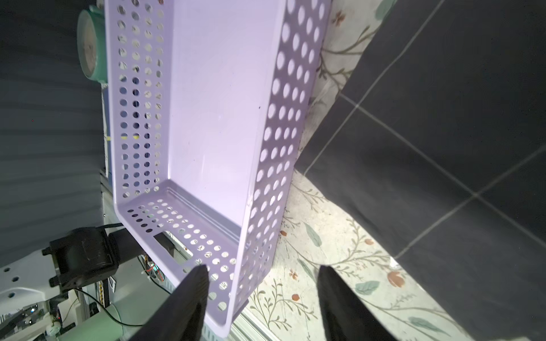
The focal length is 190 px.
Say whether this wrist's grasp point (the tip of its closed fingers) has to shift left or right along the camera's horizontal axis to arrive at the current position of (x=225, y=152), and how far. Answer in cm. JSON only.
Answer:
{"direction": "left", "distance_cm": 5.6}

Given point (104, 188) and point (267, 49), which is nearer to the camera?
point (267, 49)

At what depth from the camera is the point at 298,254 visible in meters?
0.219

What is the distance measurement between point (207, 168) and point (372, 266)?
232 millimetres

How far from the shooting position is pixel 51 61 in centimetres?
44.4

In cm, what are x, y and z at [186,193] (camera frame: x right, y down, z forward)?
(-13.7, 4.0, 32.8)

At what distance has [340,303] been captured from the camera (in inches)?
2.72

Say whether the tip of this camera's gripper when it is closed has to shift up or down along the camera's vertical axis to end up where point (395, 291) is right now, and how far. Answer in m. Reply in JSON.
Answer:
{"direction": "down", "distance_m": 0.050}

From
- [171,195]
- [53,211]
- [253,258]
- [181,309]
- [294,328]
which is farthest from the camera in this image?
[53,211]

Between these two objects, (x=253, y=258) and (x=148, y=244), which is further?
(x=148, y=244)

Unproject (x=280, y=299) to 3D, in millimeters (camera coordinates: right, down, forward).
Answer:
(18, 156, 242)

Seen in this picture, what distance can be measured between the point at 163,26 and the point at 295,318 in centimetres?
42.0

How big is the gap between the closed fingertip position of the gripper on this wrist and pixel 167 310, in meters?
0.046

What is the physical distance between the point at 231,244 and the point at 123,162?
21.1 cm

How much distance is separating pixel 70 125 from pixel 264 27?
593 mm

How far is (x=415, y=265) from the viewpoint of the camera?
0.155m

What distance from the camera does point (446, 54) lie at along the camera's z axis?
0.122 m

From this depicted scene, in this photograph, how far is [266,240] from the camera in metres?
0.195

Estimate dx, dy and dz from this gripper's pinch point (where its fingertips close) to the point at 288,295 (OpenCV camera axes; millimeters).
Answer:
(27, 95, 139)

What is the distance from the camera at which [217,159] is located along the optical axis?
271 millimetres

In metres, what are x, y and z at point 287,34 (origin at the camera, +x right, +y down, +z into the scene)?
(0.013, -0.076, 0.117)

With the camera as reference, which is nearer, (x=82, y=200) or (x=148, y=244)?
(x=148, y=244)

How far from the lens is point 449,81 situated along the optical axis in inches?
4.80

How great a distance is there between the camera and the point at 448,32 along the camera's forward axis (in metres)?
0.120

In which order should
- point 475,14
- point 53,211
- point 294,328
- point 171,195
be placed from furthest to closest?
1. point 53,211
2. point 171,195
3. point 294,328
4. point 475,14

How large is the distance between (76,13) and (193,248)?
59.7 cm

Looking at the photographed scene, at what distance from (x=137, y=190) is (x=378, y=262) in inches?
14.43
